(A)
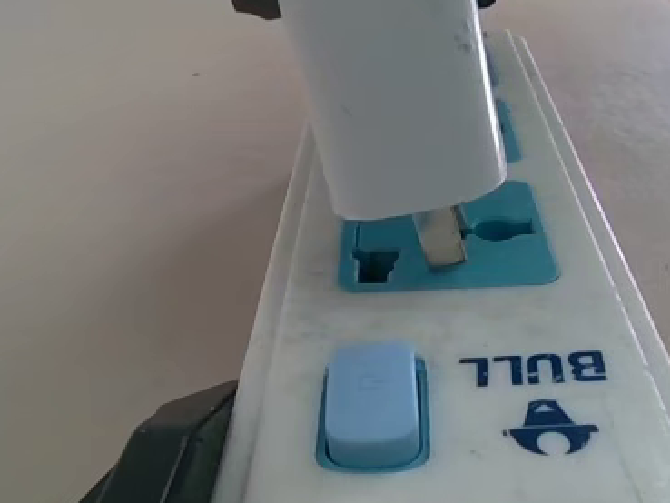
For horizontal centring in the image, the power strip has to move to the left.
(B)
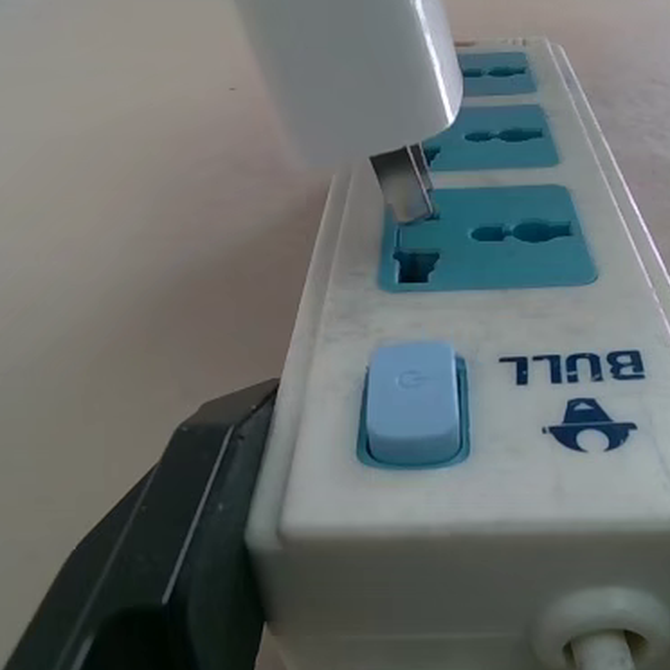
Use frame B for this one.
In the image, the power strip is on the right.
